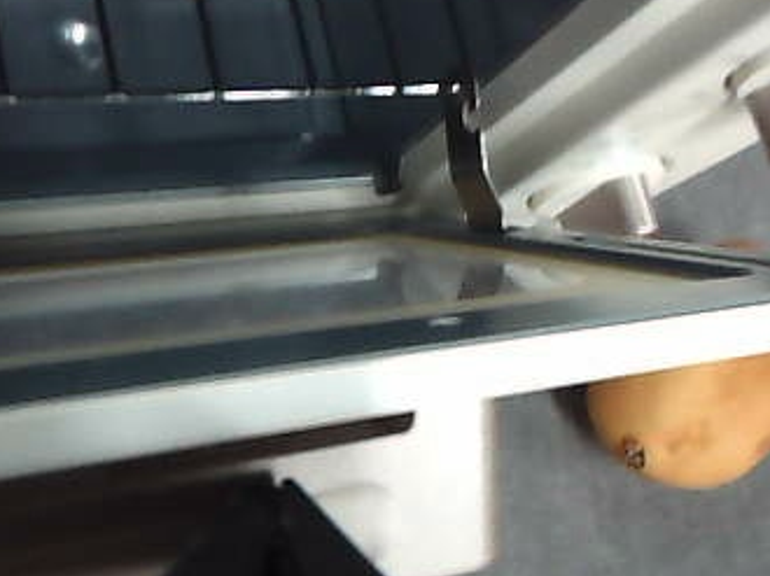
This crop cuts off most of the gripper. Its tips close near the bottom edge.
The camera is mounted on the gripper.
The TCP must translate sideways to align with the potato at (689, 427), by 0.124 metres to the right.
Measured along the approach axis, the fingertips are short of the potato at (689, 427) by 0.178 metres.
